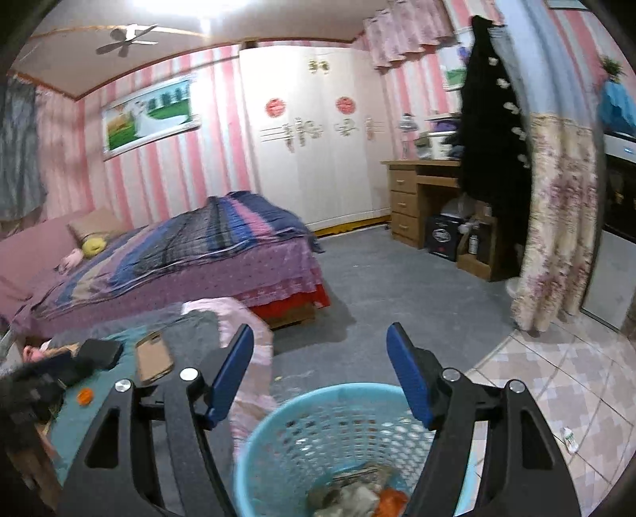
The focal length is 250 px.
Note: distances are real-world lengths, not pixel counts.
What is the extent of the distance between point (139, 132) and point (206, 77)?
3.383ft

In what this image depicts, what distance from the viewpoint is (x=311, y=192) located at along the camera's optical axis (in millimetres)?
2411

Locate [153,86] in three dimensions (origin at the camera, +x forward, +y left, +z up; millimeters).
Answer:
(1866, 2001, 2114)

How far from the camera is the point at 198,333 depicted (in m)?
0.423

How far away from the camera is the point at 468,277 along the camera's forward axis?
1.402 m

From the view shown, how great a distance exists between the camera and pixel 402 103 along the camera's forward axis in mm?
2183

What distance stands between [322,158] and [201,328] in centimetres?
224.8

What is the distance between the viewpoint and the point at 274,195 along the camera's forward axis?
230.0 centimetres

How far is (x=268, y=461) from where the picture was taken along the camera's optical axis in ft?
0.747

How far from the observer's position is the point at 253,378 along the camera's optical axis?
456 mm

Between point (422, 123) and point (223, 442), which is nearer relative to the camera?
point (223, 442)

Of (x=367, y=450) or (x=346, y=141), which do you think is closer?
(x=367, y=450)

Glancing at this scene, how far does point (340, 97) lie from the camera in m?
2.182

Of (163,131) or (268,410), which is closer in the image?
(268,410)

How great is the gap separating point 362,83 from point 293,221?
2.187 meters

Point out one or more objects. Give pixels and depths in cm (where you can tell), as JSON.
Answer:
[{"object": "light blue mesh trash basket", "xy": [314, 433]}, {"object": "black case", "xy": [99, 352]}, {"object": "bed", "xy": [179, 254], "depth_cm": 96.2}, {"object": "tan phone case", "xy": [153, 360], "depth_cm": 35.7}, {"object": "floral curtain", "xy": [556, 222]}, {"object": "wooden desk", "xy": [421, 199], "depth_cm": 177.9}]

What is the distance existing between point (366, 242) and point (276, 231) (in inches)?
54.64

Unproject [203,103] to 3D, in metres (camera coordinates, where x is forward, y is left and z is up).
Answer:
(2.206, 1.356, 1.859)
